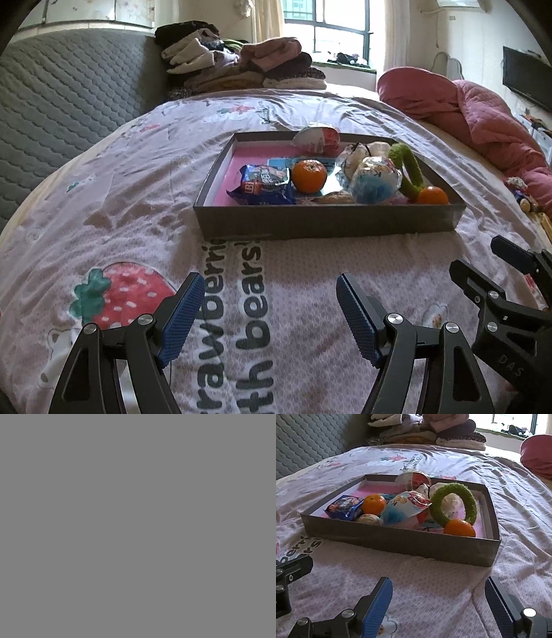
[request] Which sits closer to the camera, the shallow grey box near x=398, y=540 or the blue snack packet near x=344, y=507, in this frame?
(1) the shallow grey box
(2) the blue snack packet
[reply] 1
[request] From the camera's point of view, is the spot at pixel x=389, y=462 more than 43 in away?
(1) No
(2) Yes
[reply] 1
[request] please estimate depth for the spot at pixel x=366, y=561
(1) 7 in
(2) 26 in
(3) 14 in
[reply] 1
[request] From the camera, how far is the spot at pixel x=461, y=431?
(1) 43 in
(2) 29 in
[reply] 1
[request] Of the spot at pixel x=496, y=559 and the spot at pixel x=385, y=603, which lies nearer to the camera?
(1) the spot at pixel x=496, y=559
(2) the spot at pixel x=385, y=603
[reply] 2
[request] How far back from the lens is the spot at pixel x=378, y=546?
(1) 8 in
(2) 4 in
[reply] 1
